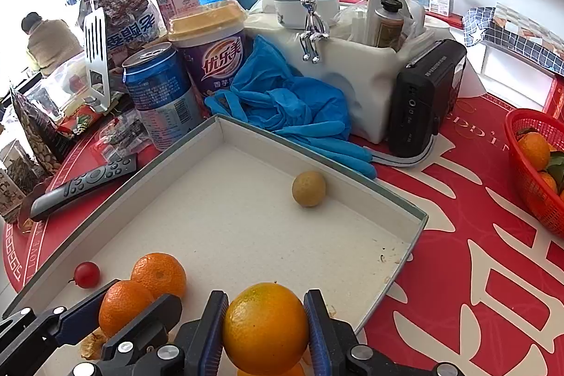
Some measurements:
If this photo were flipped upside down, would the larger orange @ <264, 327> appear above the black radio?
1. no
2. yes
2.

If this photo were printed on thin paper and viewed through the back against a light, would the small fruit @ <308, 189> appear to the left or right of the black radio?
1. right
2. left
1.

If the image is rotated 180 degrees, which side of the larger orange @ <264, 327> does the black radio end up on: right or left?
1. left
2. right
1.

